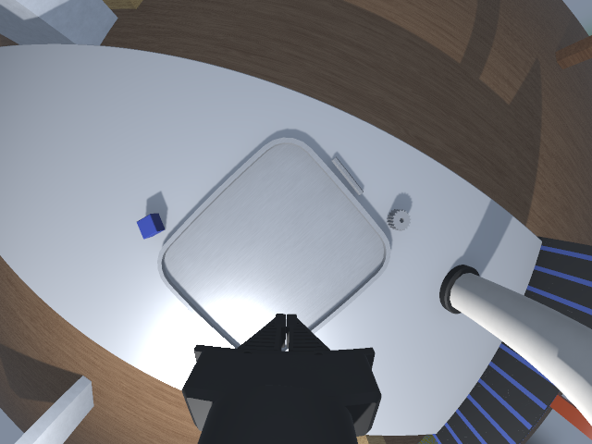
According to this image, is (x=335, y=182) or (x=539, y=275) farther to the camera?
(x=539, y=275)

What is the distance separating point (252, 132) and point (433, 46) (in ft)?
4.19

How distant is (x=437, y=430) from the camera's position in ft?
1.39

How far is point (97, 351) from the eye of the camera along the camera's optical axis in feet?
3.23

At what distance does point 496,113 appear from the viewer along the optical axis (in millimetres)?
1000

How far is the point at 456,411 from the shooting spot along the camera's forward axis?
1.366ft

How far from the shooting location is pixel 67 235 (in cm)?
33.5

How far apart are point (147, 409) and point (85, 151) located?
5.085 ft

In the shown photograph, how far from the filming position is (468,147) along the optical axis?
100.5cm

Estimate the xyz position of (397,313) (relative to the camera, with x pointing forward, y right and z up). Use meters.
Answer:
(0.378, 0.171, -0.153)

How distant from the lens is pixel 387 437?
113.7 centimetres

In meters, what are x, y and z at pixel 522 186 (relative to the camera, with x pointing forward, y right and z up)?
(1.044, 1.345, 0.212)

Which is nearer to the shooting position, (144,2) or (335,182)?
(335,182)

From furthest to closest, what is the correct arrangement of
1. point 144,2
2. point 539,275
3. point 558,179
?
1. point 558,179
2. point 144,2
3. point 539,275

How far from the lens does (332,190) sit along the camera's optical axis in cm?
35.2

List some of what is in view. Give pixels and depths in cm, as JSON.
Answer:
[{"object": "cube", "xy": [151, 225], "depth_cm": 31.7}, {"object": "gear", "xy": [399, 219], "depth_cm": 34.3}, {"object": "tray", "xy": [274, 246], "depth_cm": 35.4}]

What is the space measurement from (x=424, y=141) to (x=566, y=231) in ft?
5.18

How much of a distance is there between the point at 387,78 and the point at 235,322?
1129 millimetres
